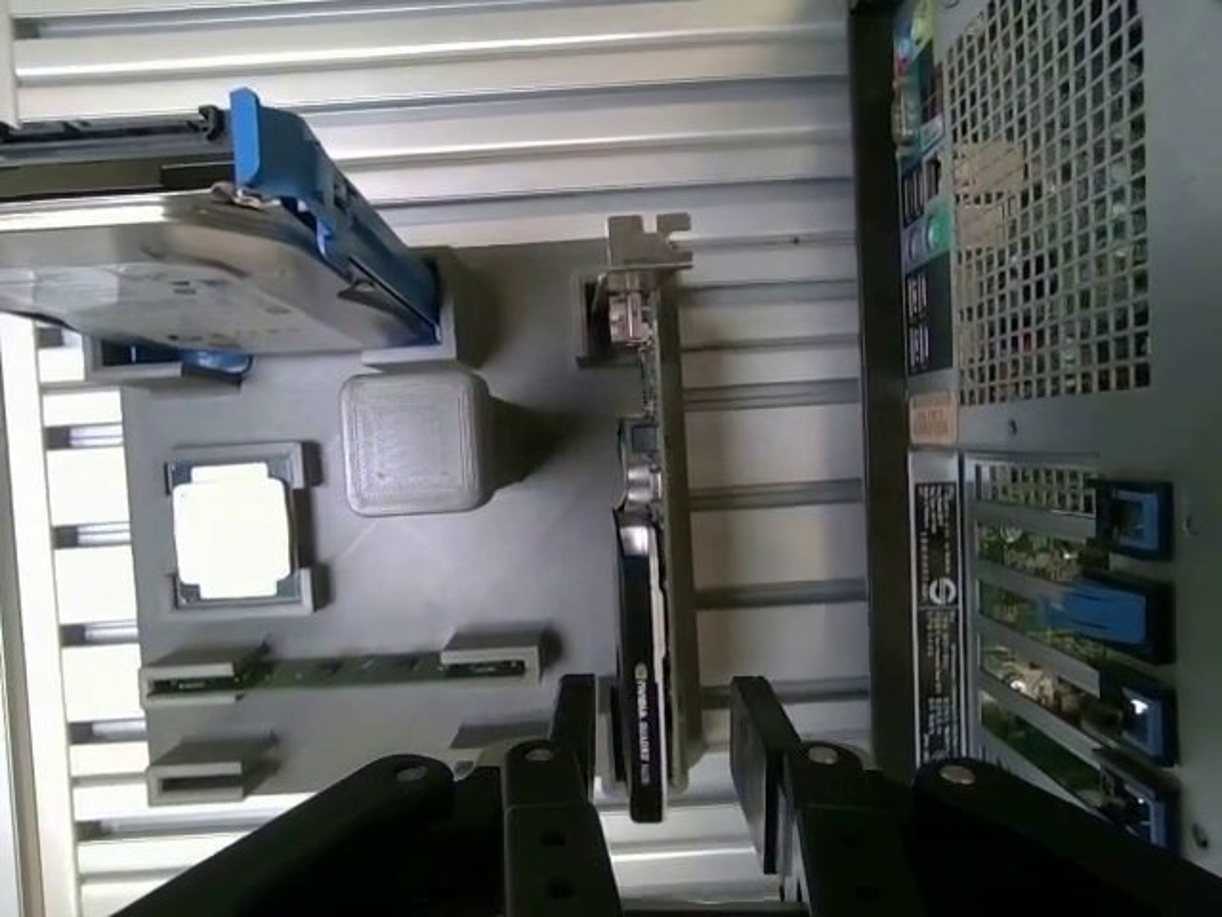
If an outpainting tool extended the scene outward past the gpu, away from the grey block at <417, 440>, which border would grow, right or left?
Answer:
right
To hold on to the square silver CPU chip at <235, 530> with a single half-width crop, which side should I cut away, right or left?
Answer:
right
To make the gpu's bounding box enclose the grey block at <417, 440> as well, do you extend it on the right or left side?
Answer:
left
